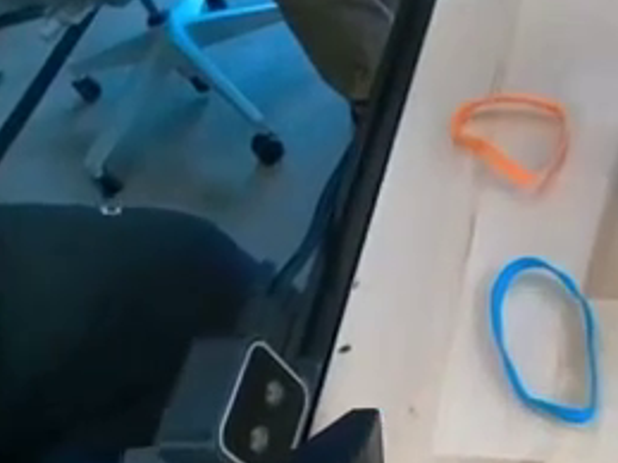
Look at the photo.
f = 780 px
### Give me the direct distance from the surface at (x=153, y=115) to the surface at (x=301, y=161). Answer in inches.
19.0 in

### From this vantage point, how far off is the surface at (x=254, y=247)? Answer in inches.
63.0 in

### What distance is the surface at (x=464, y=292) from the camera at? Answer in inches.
12.7 in

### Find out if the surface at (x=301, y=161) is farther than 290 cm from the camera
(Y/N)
N

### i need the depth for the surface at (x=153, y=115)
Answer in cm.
201.4 cm

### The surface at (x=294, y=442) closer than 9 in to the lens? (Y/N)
N

